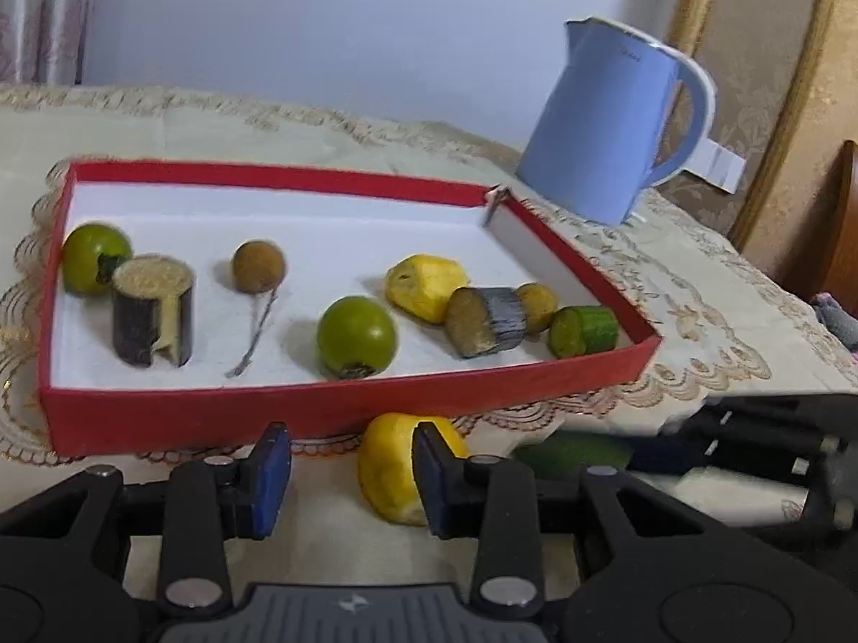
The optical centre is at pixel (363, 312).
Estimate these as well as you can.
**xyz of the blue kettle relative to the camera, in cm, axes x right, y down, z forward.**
(27.3, -18.2, 54.3)

